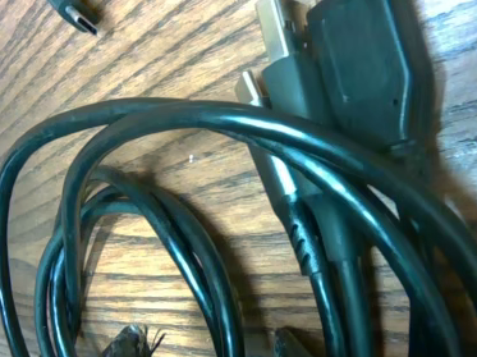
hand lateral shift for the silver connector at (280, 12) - 12 millimeters to the right.
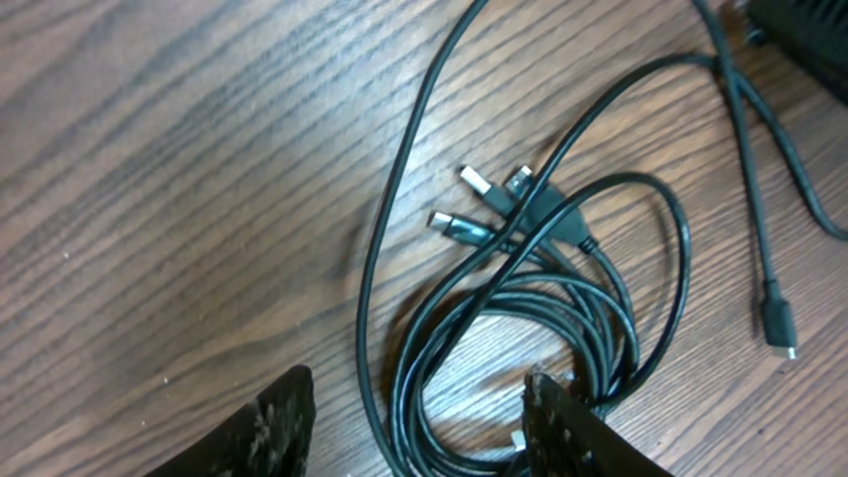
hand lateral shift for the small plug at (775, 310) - 180 millimeters to the right.
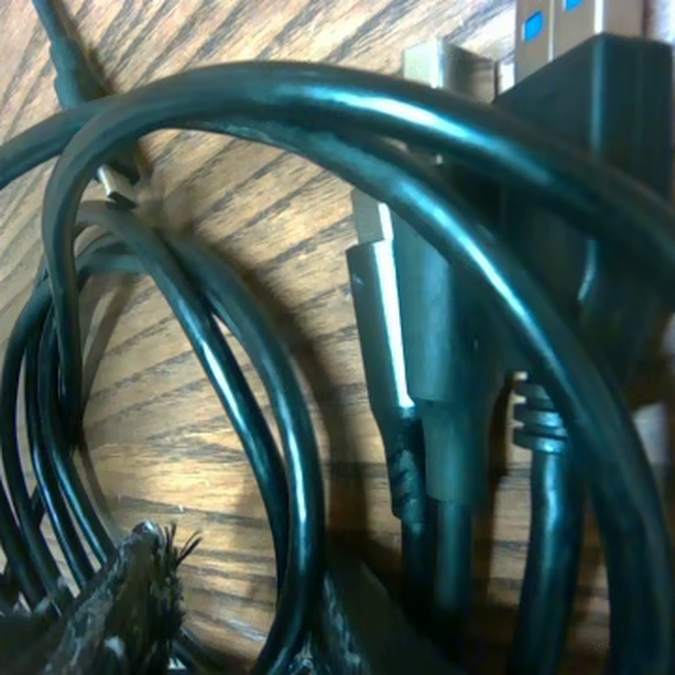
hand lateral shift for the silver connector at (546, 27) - 32 millimeters to the right.
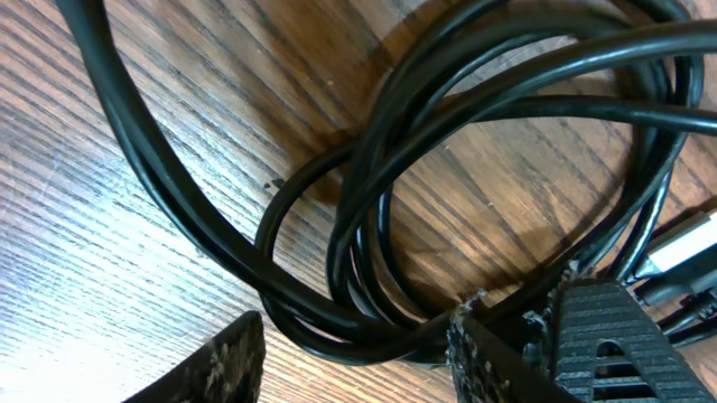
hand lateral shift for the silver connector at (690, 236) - 107 millimeters to the right.
